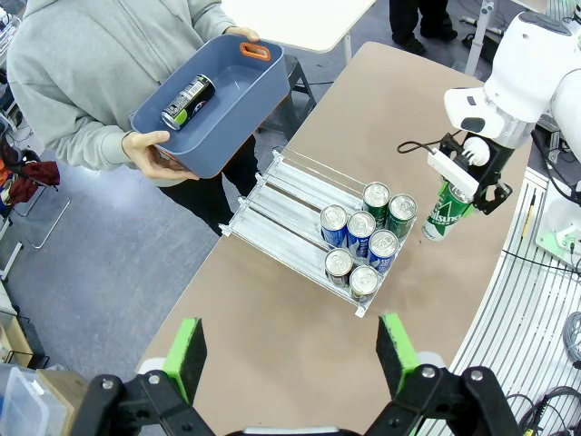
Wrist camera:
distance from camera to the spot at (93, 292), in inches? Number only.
70.1

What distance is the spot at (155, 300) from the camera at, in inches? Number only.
66.7

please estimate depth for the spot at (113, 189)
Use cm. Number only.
205.4

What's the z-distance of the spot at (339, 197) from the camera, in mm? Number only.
750

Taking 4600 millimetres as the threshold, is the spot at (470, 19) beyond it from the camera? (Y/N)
N

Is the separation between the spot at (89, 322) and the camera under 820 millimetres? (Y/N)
N

